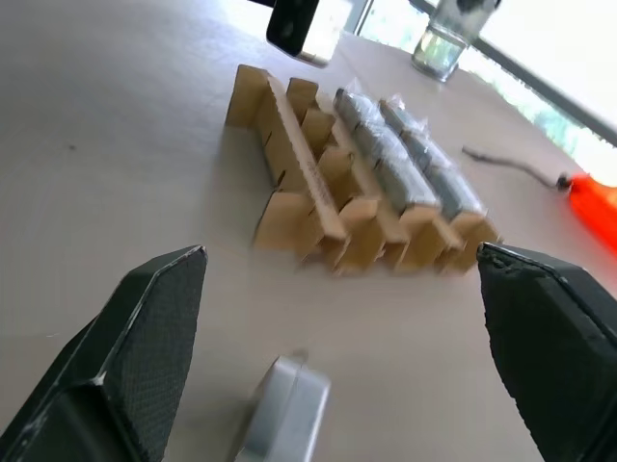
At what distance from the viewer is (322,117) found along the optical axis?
28.6 cm

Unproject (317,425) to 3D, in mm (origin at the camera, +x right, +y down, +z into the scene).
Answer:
(6, 73, 139)

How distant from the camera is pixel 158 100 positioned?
1.003 feet

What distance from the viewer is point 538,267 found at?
3.00 inches

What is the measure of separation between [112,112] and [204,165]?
0.259 ft

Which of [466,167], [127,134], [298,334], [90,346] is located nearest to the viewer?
[90,346]

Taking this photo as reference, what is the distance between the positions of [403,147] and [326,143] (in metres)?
0.058

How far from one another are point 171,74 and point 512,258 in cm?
33.8

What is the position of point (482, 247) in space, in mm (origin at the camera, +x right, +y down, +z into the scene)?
(45, 5, 96)

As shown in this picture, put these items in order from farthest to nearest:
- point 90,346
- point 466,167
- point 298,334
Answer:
point 466,167 → point 298,334 → point 90,346

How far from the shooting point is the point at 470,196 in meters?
0.260

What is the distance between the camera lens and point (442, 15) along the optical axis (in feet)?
1.871

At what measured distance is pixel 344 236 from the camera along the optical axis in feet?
0.691

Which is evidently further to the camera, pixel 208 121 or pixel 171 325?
pixel 208 121

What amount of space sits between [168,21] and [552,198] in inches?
18.80

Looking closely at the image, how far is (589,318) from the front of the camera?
63 millimetres

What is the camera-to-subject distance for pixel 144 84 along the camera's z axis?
1.029ft

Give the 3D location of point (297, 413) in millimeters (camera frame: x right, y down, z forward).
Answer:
(-2, 67, 138)

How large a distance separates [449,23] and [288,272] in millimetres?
536

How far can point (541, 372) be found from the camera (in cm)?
7.1

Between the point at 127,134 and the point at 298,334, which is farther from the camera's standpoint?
the point at 127,134

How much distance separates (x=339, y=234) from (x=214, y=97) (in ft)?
0.662

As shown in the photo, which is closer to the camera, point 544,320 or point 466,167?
point 544,320
